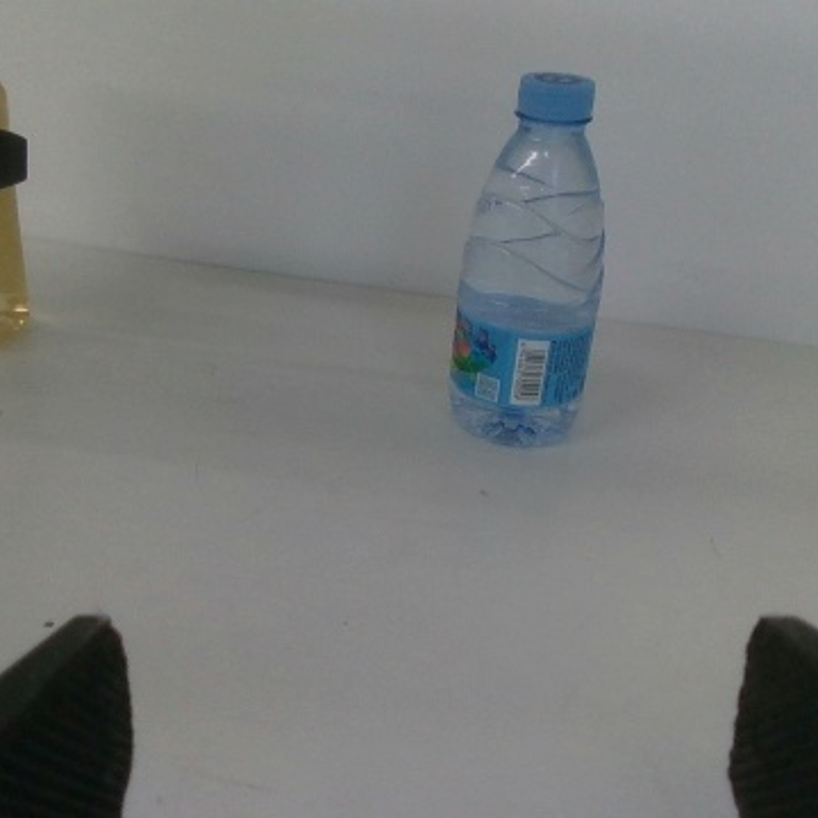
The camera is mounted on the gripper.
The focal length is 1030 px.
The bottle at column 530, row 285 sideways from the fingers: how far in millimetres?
56 mm right.
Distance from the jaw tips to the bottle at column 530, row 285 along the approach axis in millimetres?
346 mm.
